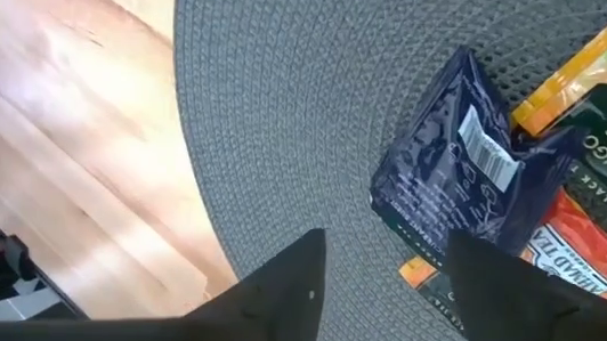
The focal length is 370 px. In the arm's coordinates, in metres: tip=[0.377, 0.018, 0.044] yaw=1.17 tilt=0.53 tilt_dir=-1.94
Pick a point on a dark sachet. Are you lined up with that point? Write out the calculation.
Dark sachet: pixel (455, 180)
Where the gripper would land: (430, 202)
Gap right in the image ≈ 0.008 m
Gap up in the image ≈ 0.011 m
Image right, in the arm's axes = (cos(yaw), sin(yaw)) = (cos(1.17), sin(1.17)) = (0.390, 0.921)
Image up, in the arm's axes = (-sin(yaw), cos(yaw)) = (-0.921, 0.390)
Move = gap right × image right + gap up × image up = 0.008 × (0.390, 0.921) + 0.011 × (-0.921, 0.390) = (-0.007, 0.012) m
Target = tip + move = (0.377, 0.018) + (-0.007, 0.012) = (0.370, 0.030) m
Distance to move = √((-0.007)² + 0.012²) = 0.014 m
Lined up (within 0.02 m)? 0.014 < 0.02, so yes
